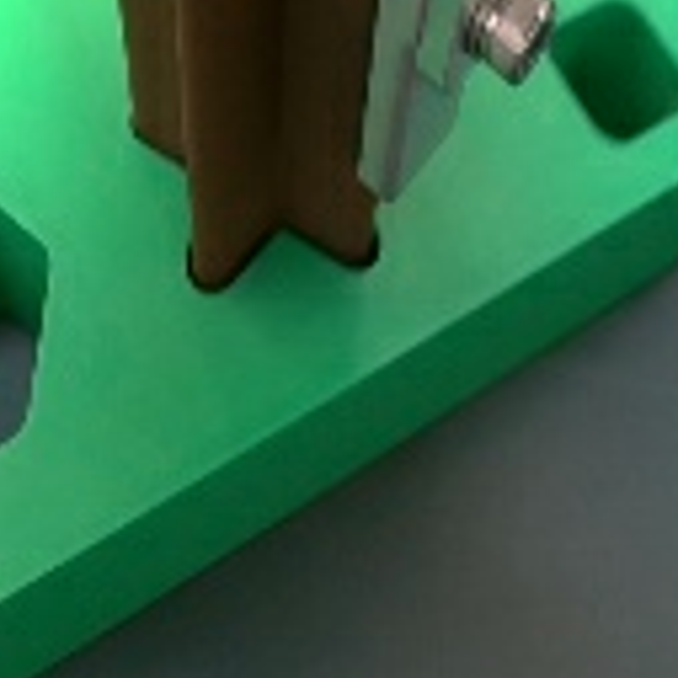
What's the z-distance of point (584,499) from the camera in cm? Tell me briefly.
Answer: The estimated depth of point (584,499) from the camera is 20.9cm.
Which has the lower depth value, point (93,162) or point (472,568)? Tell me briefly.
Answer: In the depth comparison of point (93,162) and point (472,568), the closer one is point (93,162).
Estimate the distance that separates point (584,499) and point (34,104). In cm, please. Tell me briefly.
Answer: Measured point to point, point (584,499) and point (34,104) are 14.3cm apart.
